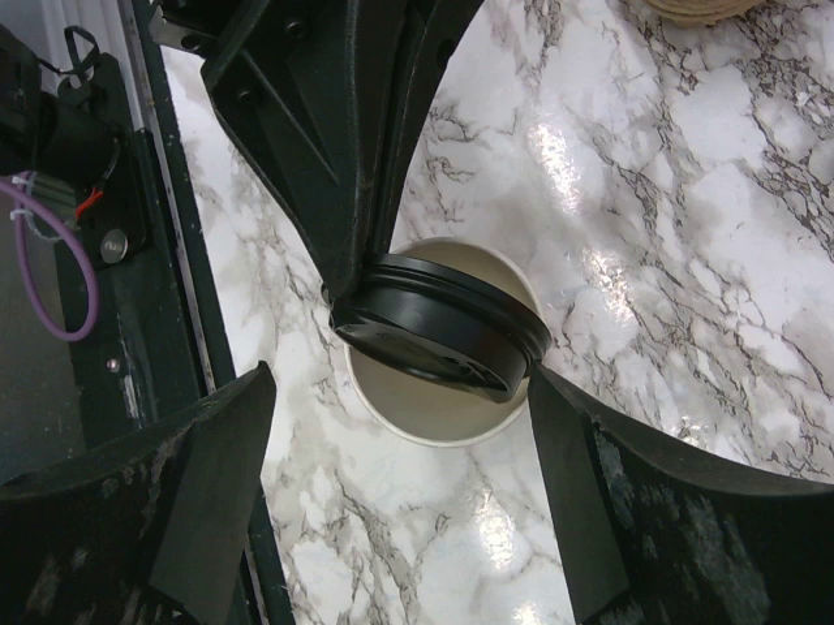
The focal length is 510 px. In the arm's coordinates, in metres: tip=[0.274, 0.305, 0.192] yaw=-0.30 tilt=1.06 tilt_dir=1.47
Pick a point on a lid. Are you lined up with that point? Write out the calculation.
Lid: at (418, 315)
Where the gripper would land if lowered straight down: (449, 386)
Offset right in the image ≈ 0.002 m
Offset up in the image ≈ 0.021 m
Image right, in the arm's axes = (cos(yaw), sin(yaw)) = (cos(-0.30), sin(-0.30)) = (0.955, -0.296)
Image up, in the arm's axes = (-sin(yaw), cos(yaw)) = (0.296, 0.955)
Move = offset right × image right + offset up × image up = 0.002 × (0.955, -0.296) + 0.021 × (0.296, 0.955) = (0.008, 0.019) m
New position = tip + move = (0.274, 0.305) + (0.008, 0.019) = (0.282, 0.324) m
Distance to move = √(0.008² + 0.019²) = 0.021 m
Lined up (within 0.02 m)? 0.021 ≥ 0.02, so no
